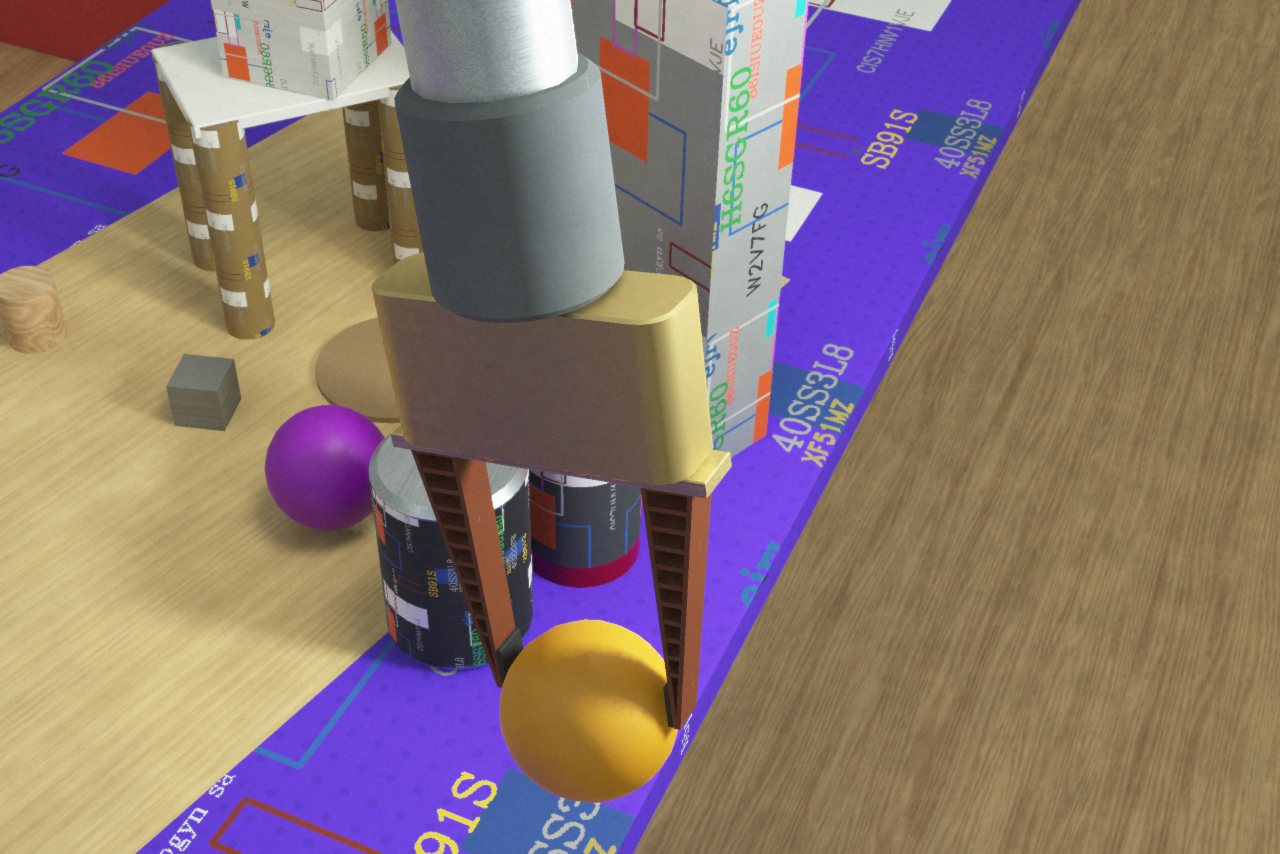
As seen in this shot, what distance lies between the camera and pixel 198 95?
90.9 centimetres

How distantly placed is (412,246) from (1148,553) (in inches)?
58.65

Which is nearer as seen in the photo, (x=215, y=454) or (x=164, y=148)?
(x=215, y=454)

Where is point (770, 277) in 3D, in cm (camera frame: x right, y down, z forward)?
(6.9, -7.9, 84.1)

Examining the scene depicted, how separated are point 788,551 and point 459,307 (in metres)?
0.443

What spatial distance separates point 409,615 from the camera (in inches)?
30.04

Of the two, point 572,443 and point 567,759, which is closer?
point 572,443

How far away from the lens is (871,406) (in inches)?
95.06

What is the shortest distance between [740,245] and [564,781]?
1.116 ft

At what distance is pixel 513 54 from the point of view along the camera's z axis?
0.437 metres

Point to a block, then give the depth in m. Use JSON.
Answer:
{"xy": [204, 392], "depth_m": 0.898}

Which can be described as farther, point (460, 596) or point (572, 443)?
point (460, 596)

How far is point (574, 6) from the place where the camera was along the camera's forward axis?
787 mm

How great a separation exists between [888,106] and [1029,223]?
1.667 meters

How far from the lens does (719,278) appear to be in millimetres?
808

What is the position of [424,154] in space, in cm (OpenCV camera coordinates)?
(-6.1, -7.8, 45.3)

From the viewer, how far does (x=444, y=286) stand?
0.475 m

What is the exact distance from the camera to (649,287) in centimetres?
48.4
